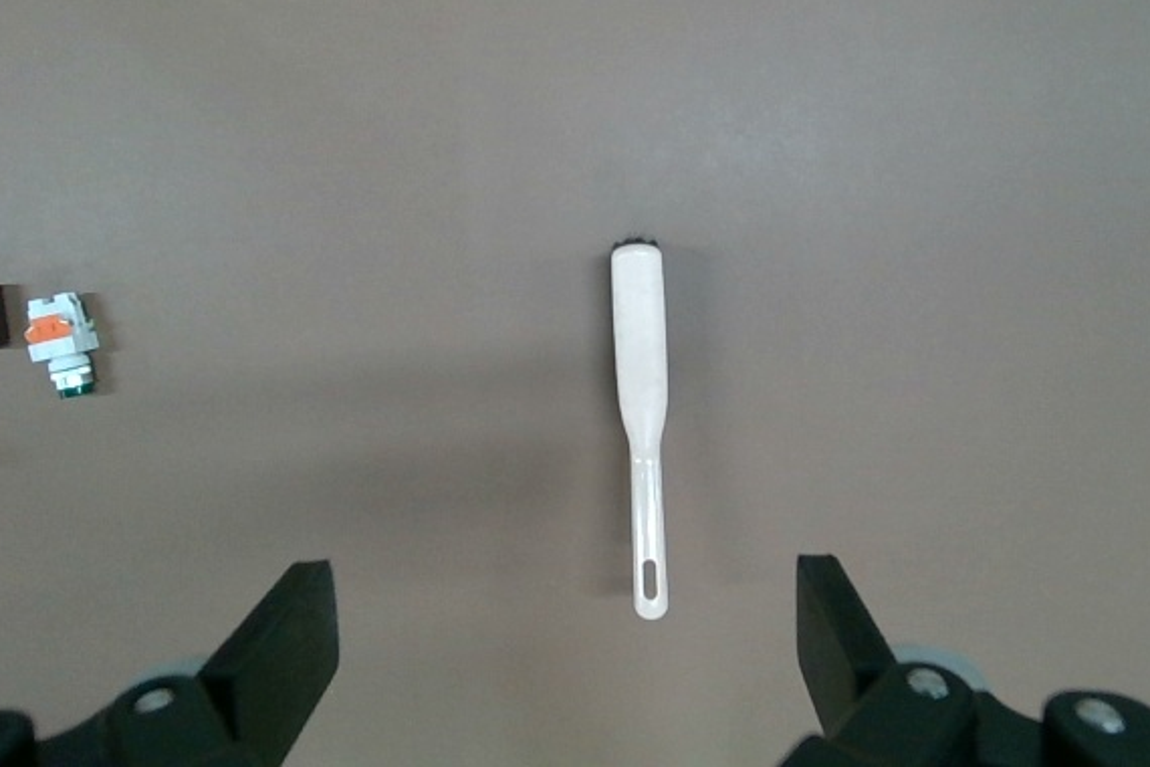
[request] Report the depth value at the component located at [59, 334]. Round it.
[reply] About 62 cm.
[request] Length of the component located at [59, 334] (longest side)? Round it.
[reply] About 8 cm.
